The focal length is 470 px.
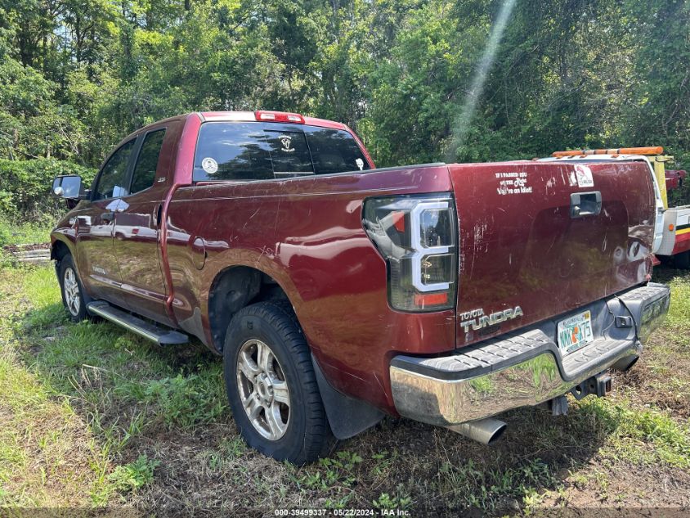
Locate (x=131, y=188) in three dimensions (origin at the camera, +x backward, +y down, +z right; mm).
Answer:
(-3891, -587, -1786)

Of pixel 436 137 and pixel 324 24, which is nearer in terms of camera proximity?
pixel 436 137

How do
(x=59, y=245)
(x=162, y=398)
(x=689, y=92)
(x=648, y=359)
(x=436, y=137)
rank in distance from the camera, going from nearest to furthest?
(x=162, y=398) < (x=648, y=359) < (x=59, y=245) < (x=689, y=92) < (x=436, y=137)

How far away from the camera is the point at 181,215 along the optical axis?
10.1 feet

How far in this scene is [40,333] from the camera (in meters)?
4.85

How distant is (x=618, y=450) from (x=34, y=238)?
12234 millimetres

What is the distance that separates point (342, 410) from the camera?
2264mm

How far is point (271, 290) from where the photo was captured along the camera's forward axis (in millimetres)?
2873

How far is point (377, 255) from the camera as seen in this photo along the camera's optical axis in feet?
6.07

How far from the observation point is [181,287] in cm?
313

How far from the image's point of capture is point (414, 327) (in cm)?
180

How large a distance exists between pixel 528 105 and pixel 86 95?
16.4 metres

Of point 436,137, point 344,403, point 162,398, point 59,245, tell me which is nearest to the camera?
point 344,403

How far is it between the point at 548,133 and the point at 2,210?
1489cm

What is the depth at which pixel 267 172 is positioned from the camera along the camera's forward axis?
359cm

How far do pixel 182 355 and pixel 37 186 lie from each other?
43.1 ft

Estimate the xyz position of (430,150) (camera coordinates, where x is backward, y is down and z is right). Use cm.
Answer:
(-1406, -328, 258)

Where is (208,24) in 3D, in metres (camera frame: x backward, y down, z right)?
(-19.26, -9.70, -5.63)

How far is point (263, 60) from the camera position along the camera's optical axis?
677 inches

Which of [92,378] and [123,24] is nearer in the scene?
[92,378]

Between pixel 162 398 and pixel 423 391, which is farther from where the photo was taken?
pixel 162 398

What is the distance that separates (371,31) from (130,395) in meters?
18.4

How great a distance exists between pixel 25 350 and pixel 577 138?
12062 mm
